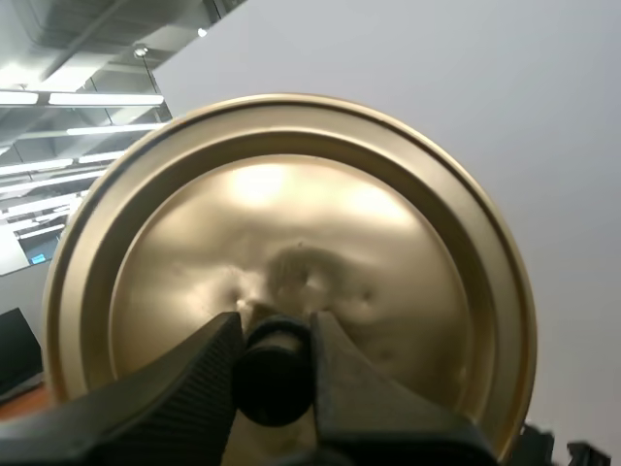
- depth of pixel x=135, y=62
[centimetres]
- roughly 402.3 centimetres
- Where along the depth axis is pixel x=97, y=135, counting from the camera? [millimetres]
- roughly 4874 millimetres
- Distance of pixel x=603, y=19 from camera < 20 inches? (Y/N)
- Y
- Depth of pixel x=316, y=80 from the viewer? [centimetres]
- roughly 52.4 centimetres
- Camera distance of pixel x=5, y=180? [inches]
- roughly 175.8 inches
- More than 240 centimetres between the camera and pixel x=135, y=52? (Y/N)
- Y
